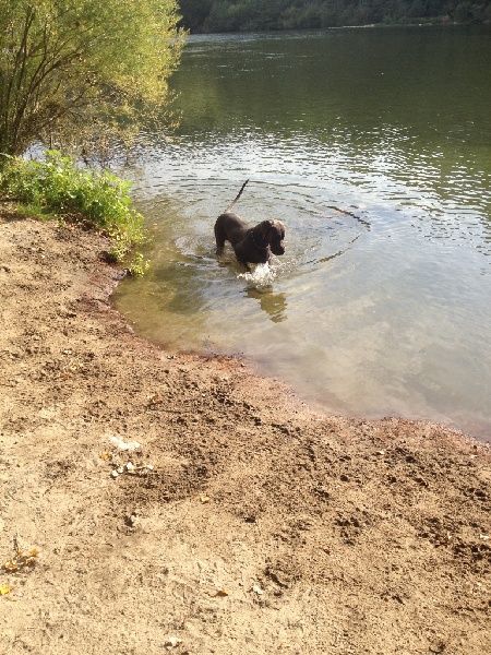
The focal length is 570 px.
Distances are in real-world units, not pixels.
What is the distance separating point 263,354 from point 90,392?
88.4 inches

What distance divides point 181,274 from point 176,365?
3.38m

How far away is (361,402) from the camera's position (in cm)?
607

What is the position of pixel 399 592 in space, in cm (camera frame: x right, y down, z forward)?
(99, 170, 369)

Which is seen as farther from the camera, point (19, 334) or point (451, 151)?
point (451, 151)

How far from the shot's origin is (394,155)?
1648 centimetres

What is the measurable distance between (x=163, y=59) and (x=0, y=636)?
13243mm

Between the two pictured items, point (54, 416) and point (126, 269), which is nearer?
point (54, 416)

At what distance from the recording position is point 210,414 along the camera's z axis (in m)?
5.60

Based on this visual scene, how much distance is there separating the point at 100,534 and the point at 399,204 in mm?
10541

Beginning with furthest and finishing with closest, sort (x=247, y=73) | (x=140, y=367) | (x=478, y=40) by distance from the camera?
(x=478, y=40) > (x=247, y=73) > (x=140, y=367)

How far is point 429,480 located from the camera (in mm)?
4766

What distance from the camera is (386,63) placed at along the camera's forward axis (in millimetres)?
36125

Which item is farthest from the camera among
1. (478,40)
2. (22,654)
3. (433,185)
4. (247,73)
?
(478,40)

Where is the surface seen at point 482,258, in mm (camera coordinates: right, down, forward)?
(4042, -1180, 9750)

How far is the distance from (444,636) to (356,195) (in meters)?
11.2

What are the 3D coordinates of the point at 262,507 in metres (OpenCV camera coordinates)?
(0.13, 1.38, 4.39)

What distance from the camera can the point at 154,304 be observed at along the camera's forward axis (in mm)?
8586

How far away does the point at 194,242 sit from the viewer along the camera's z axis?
11.1 metres

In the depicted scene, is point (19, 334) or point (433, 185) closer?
point (19, 334)

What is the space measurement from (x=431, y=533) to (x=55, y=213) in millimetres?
8727

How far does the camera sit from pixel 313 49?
47375 millimetres

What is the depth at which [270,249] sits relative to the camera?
9414mm
